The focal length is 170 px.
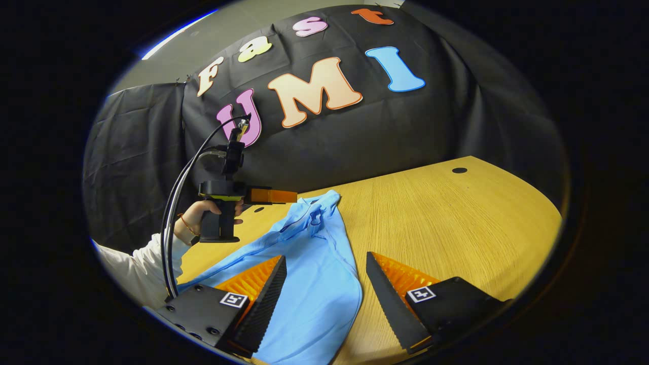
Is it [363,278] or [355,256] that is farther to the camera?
[355,256]

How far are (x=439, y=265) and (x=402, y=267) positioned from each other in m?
0.117

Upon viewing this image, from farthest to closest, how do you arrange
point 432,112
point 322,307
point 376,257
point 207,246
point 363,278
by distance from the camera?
1. point 432,112
2. point 207,246
3. point 363,278
4. point 322,307
5. point 376,257

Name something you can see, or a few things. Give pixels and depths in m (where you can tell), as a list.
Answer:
- shirt (314, 284): 0.209 m
- pale sleeve (137, 268)

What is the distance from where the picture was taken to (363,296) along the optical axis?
0.160 m

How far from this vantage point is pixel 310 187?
0.754 metres

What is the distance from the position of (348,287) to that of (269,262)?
0.130 metres

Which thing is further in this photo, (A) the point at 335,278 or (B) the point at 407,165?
(B) the point at 407,165

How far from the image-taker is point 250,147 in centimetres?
72.1

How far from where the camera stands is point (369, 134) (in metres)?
0.597

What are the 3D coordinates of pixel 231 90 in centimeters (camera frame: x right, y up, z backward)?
(-51.4, 60.3, -63.2)

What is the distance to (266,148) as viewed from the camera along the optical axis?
710mm

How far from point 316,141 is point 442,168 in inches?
20.41

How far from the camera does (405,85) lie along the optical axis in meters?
0.479

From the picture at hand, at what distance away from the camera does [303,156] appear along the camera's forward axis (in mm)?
695

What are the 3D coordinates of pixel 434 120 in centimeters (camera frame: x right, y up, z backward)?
(44.9, 30.7, -50.4)

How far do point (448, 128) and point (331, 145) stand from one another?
526 millimetres

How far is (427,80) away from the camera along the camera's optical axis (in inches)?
17.31
